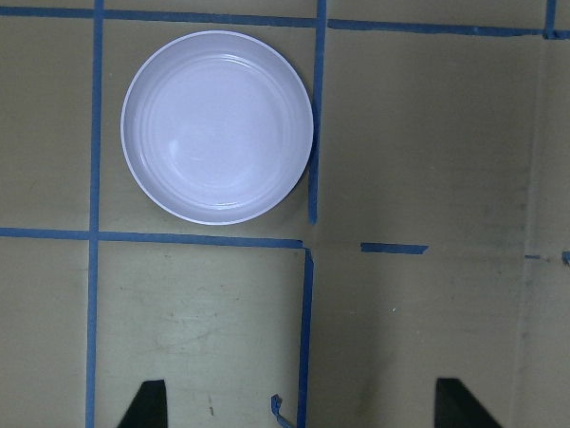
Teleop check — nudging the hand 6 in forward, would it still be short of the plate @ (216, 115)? Yes.
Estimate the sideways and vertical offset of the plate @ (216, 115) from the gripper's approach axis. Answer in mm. 69 mm left and 144 mm up.
